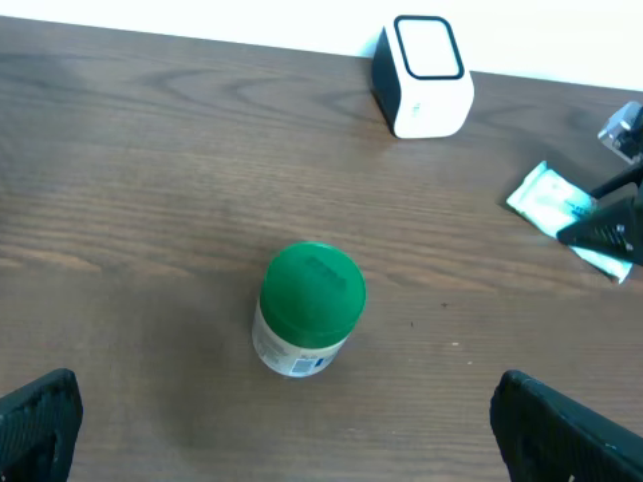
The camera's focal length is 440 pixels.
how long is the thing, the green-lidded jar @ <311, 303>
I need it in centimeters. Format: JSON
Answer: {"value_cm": 9.9}
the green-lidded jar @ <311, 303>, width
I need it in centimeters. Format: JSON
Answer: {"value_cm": 6.0}
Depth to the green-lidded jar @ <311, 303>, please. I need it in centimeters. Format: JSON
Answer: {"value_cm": 26.6}
